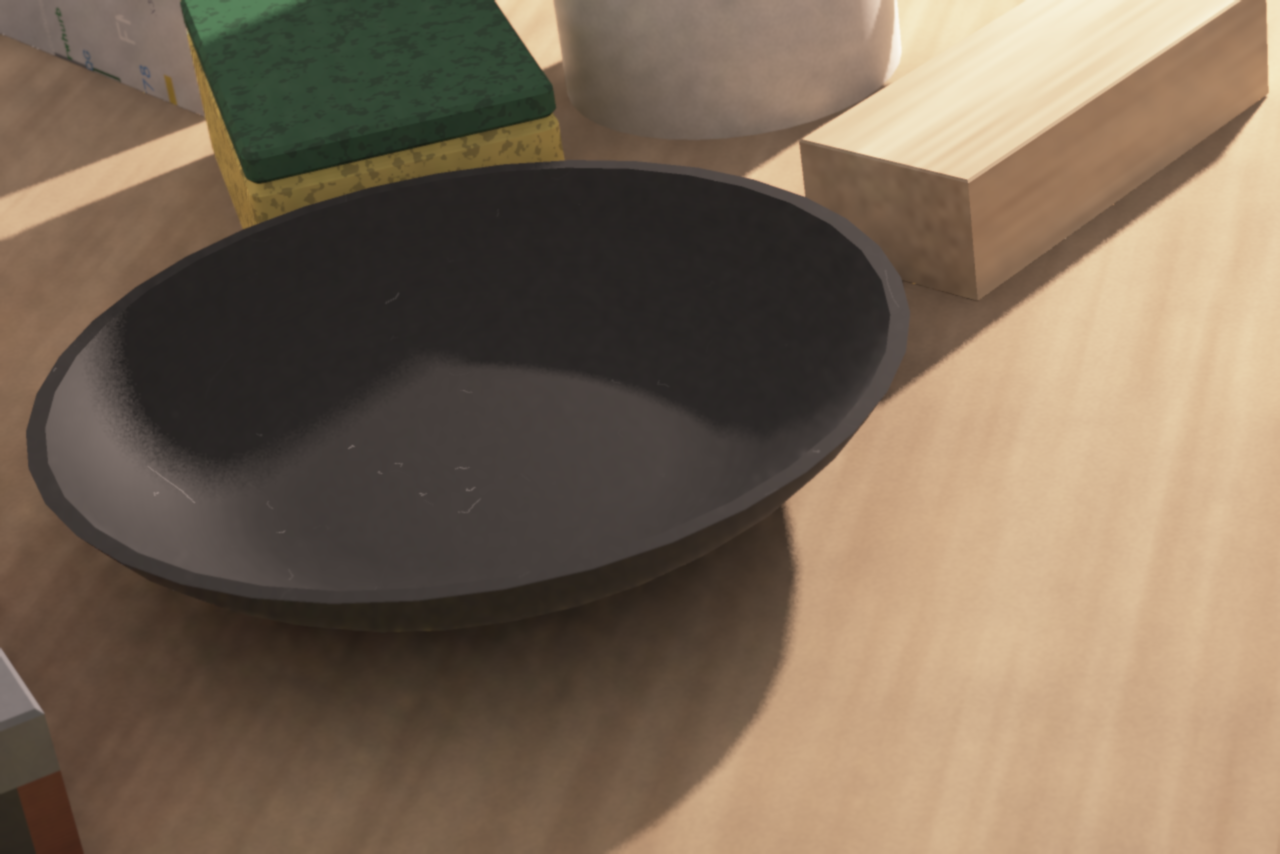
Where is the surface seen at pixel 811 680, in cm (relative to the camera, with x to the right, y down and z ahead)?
(2.4, 3.5, 40.6)

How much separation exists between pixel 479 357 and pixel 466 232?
25mm

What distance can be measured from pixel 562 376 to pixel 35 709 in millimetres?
134

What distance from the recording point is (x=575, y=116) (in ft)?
1.914

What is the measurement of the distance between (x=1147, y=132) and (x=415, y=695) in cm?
18.5

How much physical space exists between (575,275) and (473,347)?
0.022m

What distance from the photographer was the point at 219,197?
0.572m

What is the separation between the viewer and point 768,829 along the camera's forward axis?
37.9cm

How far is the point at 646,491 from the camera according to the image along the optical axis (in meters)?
0.447

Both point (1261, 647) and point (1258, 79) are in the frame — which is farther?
point (1258, 79)

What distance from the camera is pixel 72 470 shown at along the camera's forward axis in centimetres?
44.2

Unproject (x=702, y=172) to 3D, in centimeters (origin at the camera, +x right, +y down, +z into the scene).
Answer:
(1.1, -4.3, 49.4)

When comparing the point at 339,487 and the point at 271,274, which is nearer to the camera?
the point at 339,487

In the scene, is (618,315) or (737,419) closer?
(737,419)

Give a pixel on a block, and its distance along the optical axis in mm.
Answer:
(1033, 130), 496 mm

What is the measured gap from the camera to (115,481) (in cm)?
44.9

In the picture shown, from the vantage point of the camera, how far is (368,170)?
50.9 cm

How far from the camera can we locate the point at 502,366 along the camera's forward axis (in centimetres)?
48.8
